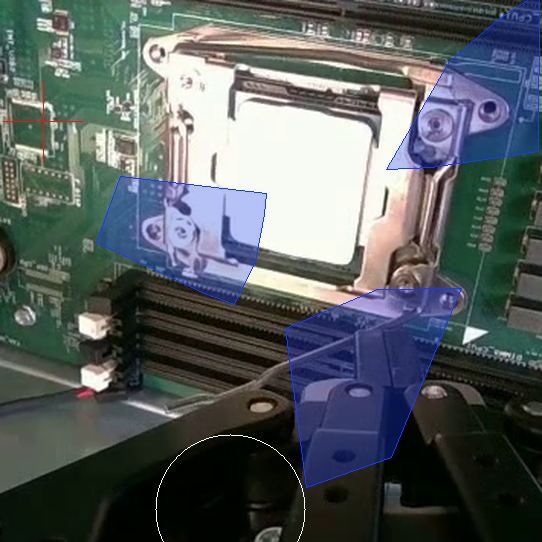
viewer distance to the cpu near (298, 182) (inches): 7
